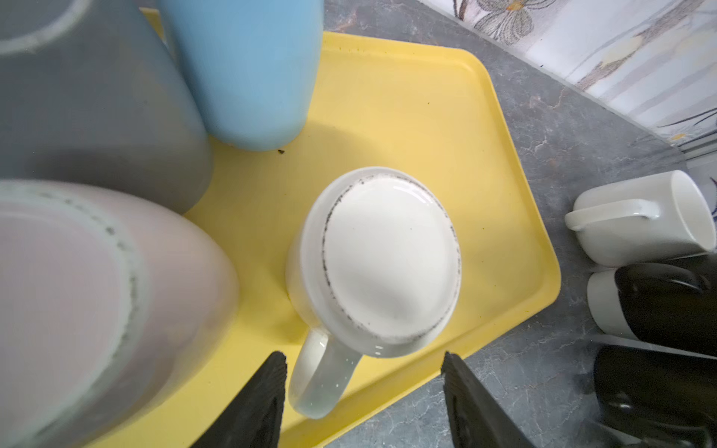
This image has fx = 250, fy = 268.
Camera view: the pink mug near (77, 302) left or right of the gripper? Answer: left
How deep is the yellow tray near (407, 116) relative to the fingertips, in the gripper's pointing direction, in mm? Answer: 197
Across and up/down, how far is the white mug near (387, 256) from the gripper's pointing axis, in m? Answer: right 0.010, up 0.026
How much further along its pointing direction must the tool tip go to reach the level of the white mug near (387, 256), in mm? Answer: 30
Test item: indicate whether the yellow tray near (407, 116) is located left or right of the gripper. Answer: right
